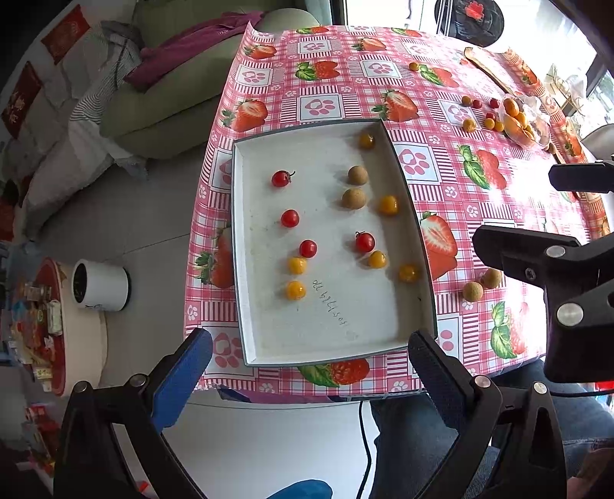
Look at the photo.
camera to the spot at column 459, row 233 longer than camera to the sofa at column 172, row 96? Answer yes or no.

no

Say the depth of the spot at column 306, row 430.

737 mm

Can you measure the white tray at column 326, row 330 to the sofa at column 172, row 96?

936 mm

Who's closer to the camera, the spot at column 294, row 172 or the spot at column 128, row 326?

the spot at column 294, row 172

